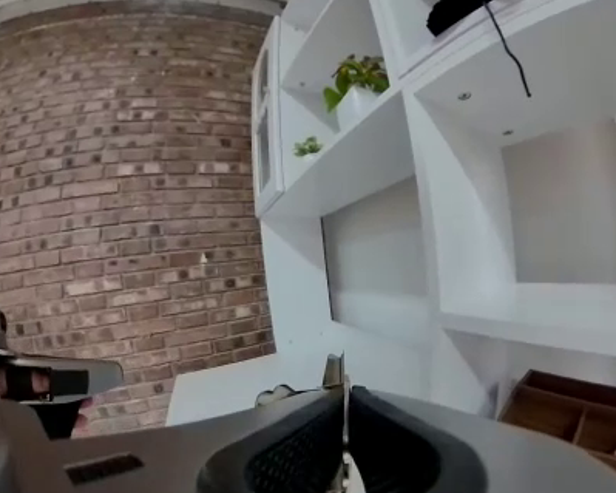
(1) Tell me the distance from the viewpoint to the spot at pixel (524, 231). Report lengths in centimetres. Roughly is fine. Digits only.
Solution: 32
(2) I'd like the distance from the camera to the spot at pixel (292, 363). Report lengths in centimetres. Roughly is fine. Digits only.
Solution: 70
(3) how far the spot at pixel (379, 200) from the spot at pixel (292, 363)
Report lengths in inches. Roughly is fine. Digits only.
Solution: 24
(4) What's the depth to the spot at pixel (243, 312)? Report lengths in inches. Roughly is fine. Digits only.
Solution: 36
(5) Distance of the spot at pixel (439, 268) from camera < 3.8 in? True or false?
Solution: false
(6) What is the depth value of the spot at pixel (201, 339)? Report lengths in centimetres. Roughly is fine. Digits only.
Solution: 83
